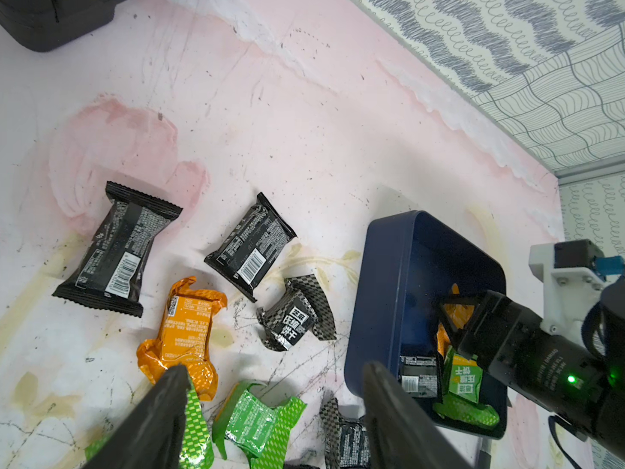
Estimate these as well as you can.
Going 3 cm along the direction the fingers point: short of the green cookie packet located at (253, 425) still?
yep
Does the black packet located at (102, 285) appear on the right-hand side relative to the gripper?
nope
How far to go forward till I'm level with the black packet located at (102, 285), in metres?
0.09 m
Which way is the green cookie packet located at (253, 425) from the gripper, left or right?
left
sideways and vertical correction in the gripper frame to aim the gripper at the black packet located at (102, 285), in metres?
left by 0.11 m and down by 0.03 m
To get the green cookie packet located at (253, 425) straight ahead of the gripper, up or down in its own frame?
down
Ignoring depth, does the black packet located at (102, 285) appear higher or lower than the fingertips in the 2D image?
higher
